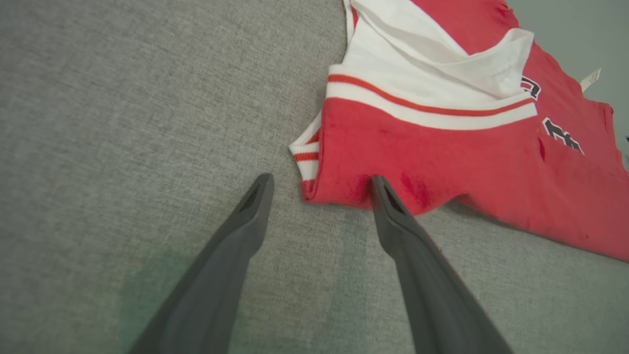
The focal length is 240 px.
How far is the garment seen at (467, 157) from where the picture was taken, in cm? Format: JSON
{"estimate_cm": 12.9}

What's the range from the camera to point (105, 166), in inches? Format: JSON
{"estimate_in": 3.1}

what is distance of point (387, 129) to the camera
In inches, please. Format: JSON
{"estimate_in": 4.5}

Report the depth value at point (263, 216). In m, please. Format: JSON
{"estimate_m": 0.085}

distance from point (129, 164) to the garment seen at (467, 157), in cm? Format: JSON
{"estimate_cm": 15.6}

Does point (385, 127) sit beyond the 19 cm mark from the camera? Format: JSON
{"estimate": false}

